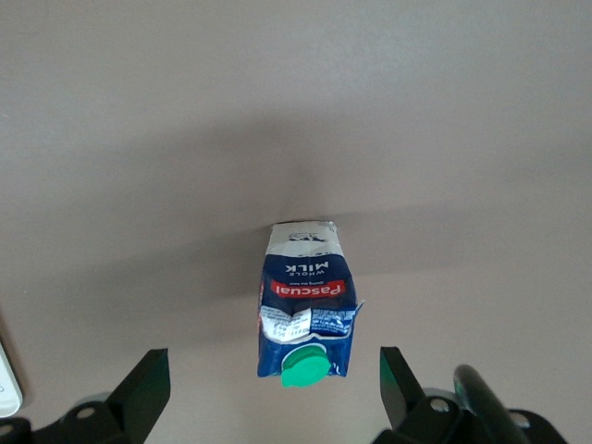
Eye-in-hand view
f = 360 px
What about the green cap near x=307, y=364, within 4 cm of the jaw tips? no
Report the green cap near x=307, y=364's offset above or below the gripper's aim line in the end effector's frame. down by 4.4 cm
